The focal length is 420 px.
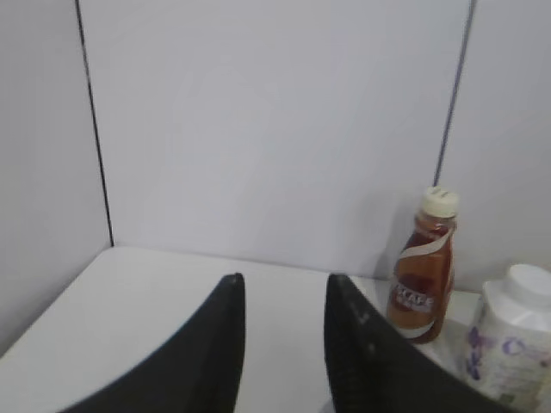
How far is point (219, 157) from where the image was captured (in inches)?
19.65

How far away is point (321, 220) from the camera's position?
20.13 inches

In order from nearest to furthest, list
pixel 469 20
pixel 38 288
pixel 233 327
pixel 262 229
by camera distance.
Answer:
pixel 233 327, pixel 469 20, pixel 38 288, pixel 262 229

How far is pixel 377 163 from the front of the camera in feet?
1.56

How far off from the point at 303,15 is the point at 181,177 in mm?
233

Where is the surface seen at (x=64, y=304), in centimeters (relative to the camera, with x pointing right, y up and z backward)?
(-22.5, -12.0, -45.6)

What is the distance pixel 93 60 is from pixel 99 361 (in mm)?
317

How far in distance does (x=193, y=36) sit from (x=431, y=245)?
1.053 ft

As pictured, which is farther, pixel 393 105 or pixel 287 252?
pixel 287 252

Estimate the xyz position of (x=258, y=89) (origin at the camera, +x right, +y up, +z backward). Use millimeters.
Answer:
(-18, 112, -462)

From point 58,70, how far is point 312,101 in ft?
0.87

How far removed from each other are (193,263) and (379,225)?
0.23 meters

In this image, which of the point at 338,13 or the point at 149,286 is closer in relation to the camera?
the point at 338,13

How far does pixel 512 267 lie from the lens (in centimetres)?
36.1

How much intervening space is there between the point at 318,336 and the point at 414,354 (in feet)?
1.23

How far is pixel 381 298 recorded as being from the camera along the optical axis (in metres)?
0.50

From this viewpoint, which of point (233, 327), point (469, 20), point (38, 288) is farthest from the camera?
point (38, 288)

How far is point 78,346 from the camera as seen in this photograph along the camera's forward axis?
1.332ft

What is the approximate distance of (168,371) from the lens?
72mm

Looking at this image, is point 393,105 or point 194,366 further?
point 393,105

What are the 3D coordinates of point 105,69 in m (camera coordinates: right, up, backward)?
(-0.191, 0.138, -0.478)

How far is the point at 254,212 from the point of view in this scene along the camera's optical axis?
1.706ft

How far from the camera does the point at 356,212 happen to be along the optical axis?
1.643ft
